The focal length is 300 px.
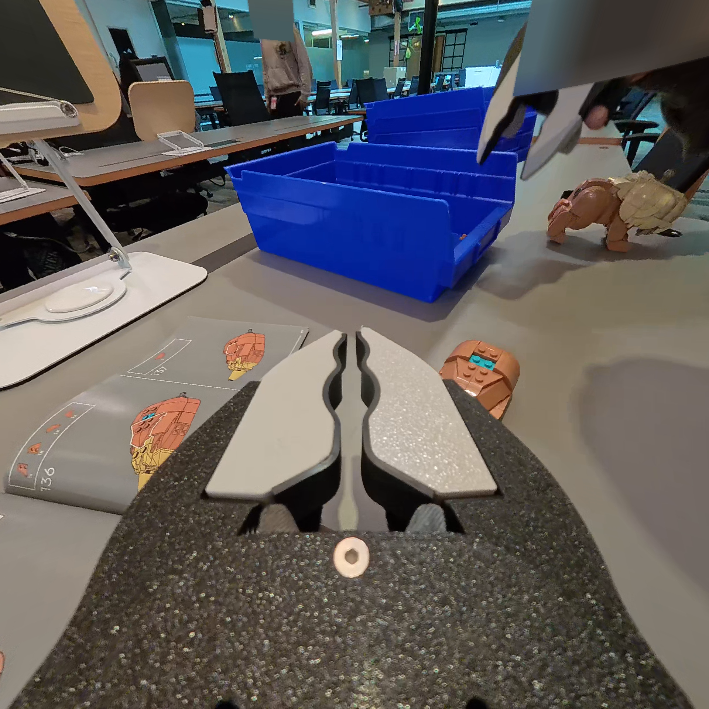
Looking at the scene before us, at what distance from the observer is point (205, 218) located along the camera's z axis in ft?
1.758

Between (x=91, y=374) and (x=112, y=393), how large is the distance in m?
0.071

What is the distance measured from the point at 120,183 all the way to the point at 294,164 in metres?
1.437

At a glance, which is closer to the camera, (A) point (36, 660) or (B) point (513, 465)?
(B) point (513, 465)

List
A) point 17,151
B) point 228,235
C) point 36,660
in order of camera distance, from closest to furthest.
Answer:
point 36,660
point 228,235
point 17,151

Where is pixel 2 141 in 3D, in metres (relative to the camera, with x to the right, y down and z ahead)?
(-0.321, -0.194, 0.271)

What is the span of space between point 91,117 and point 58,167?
0.065 meters

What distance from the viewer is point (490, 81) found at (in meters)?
4.147

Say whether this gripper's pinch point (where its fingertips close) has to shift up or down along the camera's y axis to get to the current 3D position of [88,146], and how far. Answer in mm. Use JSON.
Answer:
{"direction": "up", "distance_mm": 1198}

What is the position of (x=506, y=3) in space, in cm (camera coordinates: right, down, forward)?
(238.0, -547.8, 464.7)

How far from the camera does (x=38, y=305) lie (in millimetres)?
316

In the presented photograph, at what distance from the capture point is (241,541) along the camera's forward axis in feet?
0.170

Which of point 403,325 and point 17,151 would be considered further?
point 17,151

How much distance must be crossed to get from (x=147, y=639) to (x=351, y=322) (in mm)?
261

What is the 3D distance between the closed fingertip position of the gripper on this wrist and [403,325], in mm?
150

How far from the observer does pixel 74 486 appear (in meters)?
0.162

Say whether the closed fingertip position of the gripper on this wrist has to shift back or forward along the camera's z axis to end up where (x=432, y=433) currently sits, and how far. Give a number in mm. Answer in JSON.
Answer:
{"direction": "back", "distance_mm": 67}

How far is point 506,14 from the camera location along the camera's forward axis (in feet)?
15.357

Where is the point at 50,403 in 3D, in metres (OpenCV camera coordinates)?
(-0.232, 0.037, 0.228)

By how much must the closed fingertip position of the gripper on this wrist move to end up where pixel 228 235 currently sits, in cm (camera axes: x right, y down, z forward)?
(-20.0, -18.0, 32.9)

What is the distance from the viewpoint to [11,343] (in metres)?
0.276

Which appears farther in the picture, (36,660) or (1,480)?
(1,480)

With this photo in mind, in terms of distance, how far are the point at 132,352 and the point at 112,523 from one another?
16.8 cm

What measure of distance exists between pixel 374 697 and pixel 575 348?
0.943 ft

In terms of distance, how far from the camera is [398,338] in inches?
10.65

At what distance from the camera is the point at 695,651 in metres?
0.119

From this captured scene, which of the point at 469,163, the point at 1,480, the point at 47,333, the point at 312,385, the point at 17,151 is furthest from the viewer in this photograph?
the point at 17,151
